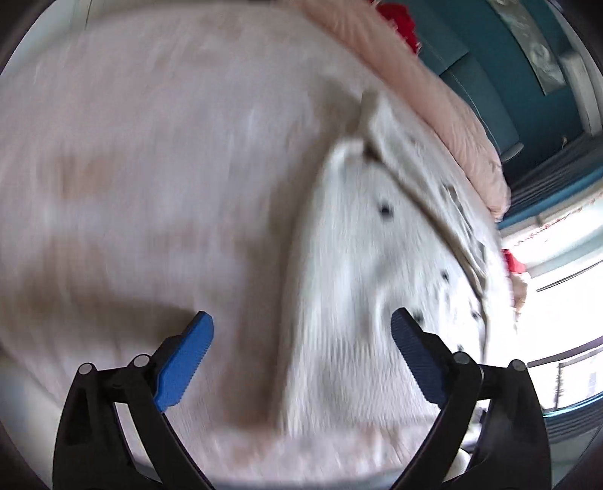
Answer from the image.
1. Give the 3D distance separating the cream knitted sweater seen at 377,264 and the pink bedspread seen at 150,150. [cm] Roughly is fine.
It comes to 22 centimeters.
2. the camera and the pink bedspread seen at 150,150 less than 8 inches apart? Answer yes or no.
Yes
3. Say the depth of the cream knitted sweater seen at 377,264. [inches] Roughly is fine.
About 9 inches from the camera.
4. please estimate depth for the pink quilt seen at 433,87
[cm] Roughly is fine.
67 centimeters, roughly.
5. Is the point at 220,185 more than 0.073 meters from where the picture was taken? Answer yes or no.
Yes
